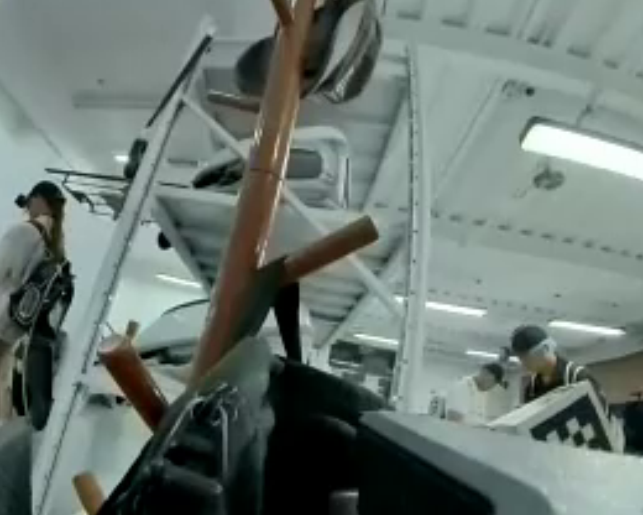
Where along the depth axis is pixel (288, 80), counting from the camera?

31 centimeters

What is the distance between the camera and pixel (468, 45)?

174 centimeters

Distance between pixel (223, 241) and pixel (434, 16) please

164 centimeters

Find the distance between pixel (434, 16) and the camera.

175 centimeters

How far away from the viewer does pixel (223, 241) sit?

98 centimeters

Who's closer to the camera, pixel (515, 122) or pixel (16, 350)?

pixel (16, 350)

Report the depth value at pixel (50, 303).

138 centimeters

